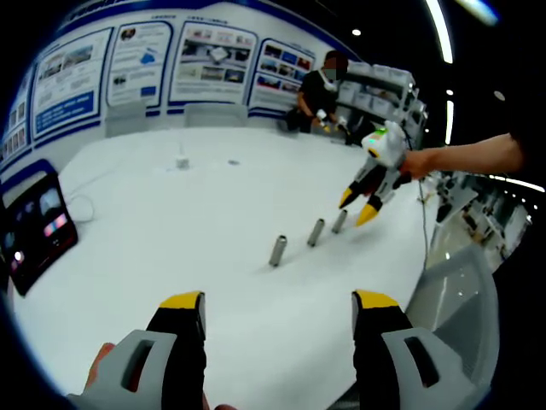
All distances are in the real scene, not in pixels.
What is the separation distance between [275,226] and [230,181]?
0.628ft

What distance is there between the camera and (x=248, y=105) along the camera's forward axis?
6.857ft

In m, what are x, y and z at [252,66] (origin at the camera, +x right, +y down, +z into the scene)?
(-0.294, -1.776, 1.730)

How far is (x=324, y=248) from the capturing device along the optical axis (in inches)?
12.78

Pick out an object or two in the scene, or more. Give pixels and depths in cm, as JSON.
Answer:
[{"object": "pins", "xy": [277, 251], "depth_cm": 25.0}]

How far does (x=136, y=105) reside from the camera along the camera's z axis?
117.1cm

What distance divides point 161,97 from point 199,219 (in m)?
1.97

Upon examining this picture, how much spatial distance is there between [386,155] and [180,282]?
0.38 meters

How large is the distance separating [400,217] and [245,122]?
41.72 inches

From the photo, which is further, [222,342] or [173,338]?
[222,342]

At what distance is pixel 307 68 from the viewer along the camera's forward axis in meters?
2.11

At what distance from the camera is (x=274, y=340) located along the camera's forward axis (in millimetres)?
173

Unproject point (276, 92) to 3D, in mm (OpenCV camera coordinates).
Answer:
(15, -1624, 2162)

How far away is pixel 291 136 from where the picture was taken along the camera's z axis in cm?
114.5

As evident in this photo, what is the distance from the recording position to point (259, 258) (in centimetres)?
27.7

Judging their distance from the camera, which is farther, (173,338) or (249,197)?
(249,197)

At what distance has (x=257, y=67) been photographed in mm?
1766

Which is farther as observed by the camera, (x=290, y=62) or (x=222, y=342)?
(x=290, y=62)
